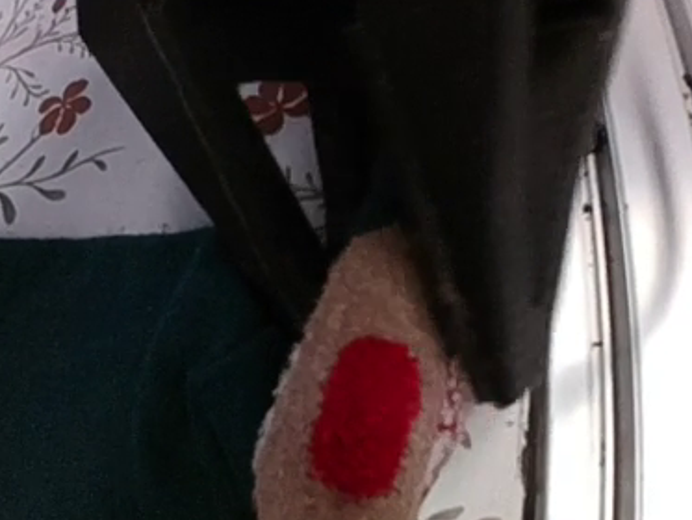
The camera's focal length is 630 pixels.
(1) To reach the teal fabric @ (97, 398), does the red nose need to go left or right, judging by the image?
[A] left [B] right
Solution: A
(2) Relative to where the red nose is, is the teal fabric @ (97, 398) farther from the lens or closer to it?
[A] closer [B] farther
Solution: B
